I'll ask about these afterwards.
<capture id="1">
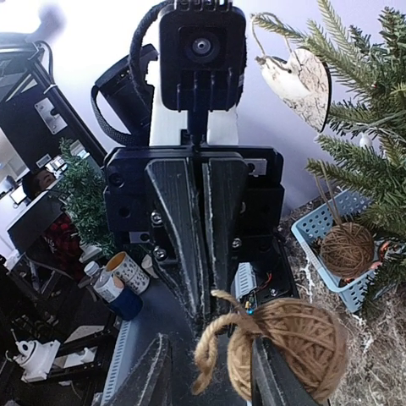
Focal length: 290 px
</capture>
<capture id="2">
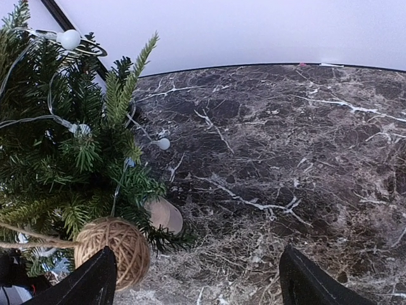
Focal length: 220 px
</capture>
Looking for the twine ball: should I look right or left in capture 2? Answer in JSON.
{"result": "left"}
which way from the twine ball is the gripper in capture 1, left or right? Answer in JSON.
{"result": "left"}
